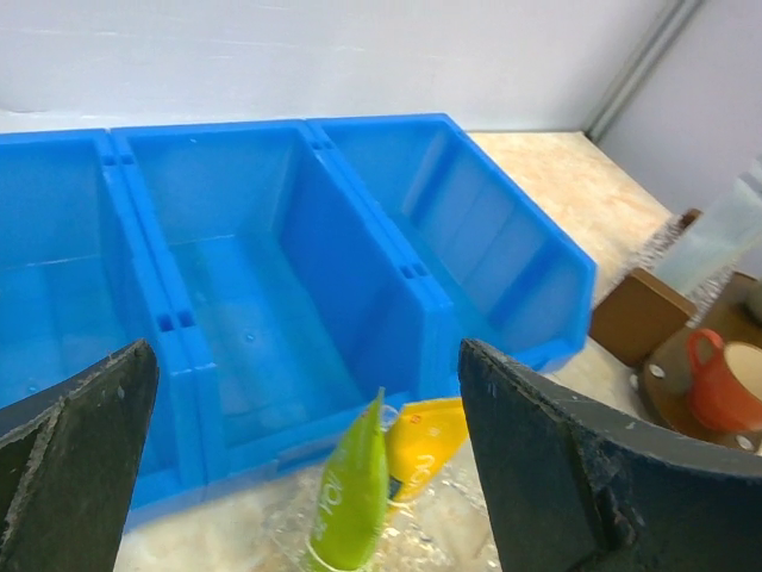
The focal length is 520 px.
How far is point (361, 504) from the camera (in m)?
0.215
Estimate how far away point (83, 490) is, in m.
0.101
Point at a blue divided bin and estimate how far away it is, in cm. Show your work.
Pixel: (507, 265)
Opposite edges: (403, 116), (556, 367)
Size in the image = sqrt((556 - 403)^2 + (367 - 116)^2) = 294 px
Actual size ≈ 24.6 cm
Distance = focal length * actual size / size in the image = 520 * 24.6 / 294 = 43.5 cm
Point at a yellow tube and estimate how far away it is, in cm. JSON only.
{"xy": [426, 435], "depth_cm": 22.9}
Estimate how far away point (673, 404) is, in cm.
41.6
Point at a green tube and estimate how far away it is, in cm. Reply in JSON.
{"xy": [345, 530], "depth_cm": 22.5}
